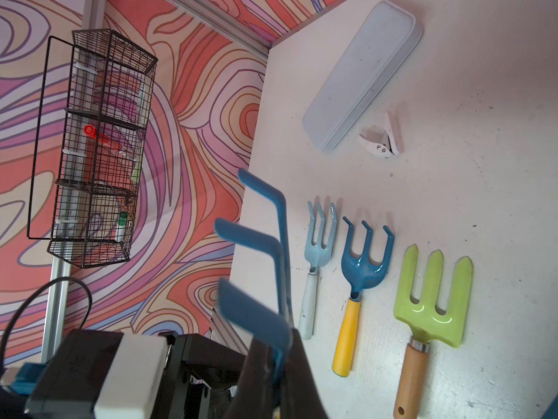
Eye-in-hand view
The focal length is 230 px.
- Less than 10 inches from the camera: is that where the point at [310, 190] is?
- no
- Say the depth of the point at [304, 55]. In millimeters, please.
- 526 millimeters
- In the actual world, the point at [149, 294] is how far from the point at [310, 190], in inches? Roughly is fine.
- 20 inches
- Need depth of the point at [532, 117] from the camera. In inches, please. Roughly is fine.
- 9 inches
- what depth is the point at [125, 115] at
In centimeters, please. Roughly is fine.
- 51 centimeters
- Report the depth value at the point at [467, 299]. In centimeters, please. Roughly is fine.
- 24 centimeters
